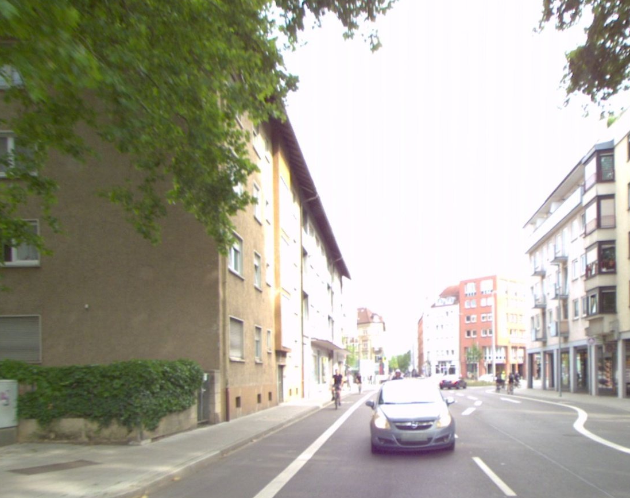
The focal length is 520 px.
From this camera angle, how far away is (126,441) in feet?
36.3

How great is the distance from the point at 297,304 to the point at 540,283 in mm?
24703

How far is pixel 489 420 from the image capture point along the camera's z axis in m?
15.6

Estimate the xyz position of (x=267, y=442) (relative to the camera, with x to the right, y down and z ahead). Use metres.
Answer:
(-1.26, 4.99, 13.19)

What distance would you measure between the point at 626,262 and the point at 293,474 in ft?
84.8

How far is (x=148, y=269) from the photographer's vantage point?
1739cm

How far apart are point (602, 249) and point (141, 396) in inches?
1060

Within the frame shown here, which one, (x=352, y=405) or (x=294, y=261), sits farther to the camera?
(x=294, y=261)

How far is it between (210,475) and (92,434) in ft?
11.5

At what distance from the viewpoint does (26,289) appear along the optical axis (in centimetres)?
1785

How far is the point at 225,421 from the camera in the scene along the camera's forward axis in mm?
16394

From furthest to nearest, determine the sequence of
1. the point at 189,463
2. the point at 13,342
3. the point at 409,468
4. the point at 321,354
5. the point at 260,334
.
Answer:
the point at 321,354, the point at 260,334, the point at 13,342, the point at 189,463, the point at 409,468

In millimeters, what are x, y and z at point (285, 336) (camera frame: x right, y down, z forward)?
(-1379, 4211, 25164)

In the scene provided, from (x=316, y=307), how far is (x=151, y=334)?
73.3 ft

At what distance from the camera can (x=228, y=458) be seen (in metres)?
10.9

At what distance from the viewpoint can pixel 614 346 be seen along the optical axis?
2989cm

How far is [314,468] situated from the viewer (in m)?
9.05

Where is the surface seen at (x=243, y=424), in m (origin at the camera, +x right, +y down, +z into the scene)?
(-2.32, 5.62, 16.58)

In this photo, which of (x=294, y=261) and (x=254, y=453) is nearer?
(x=254, y=453)

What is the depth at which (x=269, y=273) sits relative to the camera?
79.6 ft

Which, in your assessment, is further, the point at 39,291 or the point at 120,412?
the point at 39,291

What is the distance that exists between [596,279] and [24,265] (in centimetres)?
2741

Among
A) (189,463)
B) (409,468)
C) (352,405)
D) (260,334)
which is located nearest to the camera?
(409,468)
